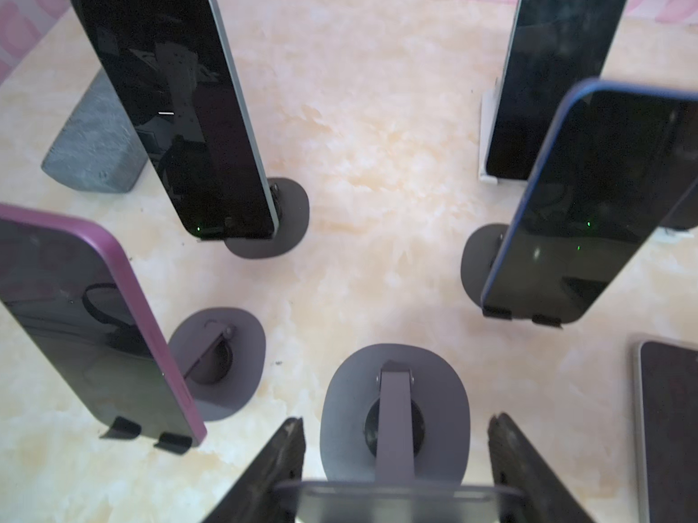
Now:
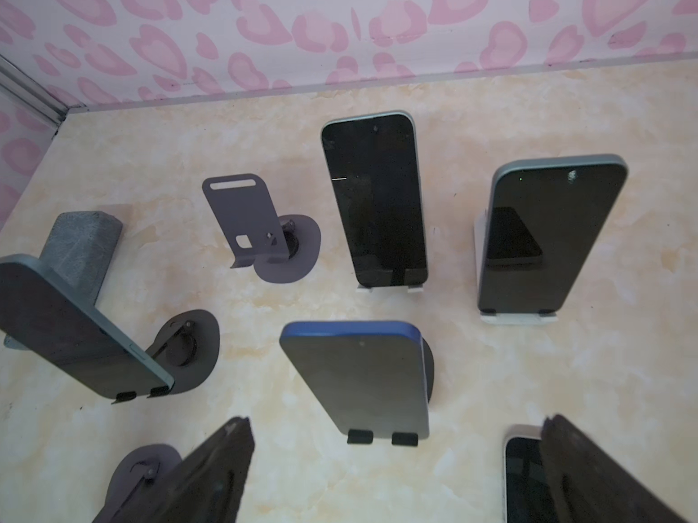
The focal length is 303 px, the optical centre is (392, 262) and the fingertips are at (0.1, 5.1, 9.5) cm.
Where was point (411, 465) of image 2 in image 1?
[533, 359]
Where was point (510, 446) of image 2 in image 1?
[643, 349]
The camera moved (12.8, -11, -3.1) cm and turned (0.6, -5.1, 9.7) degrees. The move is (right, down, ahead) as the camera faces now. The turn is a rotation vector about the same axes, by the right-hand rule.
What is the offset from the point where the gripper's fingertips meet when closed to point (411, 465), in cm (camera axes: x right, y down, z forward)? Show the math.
In image 1: (533, 359)
Lens distortion: small
Without the rotation = (533, 359) rotated by (-0.6, 5.1, -9.7) degrees = (583, 339)
Shift in x = 583 − 411 = 172 px
Pixels from centre = 583 − 392 = 191 px
Depth = (focal length × move right − pixels from centre × move ahead) ÷ shift = (303 × 12.8 − 191 × (-3.1)) ÷ 172 = (3878.4 − (-592.1)) ÷ 172 = 4470.5 ÷ 172 = 26.0 cm
Right of the camera ≈ 1.6 cm
Down from the camera ≈ 16.3 cm
From the fingertips = (right, down, depth) − fingertips = (1.6, 16.3, 26.0) − (0.1, 5.1, 9.5) = (1.5, 11.2, 16.5) cm
Between the fingers? no
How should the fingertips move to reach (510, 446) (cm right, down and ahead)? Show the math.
In image 1: (643, 349)
Lens distortion: small
Without the rotation = (643, 349) rotated by (-0.6, 5.1, -9.7) degrees = (706, 310)
Shift in x = 706 − 510 = 196 px
Pixels from centre = 706 − 392 = 314 px
Depth = (focal length × move right − pixels from centre × move ahead) ÷ shift = (303 × 12.8 − 314 × (-3.1)) ÷ 196 = (3878.4 − (-973.4)) ÷ 196 = 4851.8 ÷ 196 = 24.8 cm
Right of the camera ≈ 9.6 cm
Down from the camera ≈ 14.1 cm
From the fingertips = (right, down, depth) − fingertips = (9.6, 14.1, 24.8) − (0.1, 5.1, 9.5) = (9.5, 9.0, 15.3) cm
Between the fingers? no
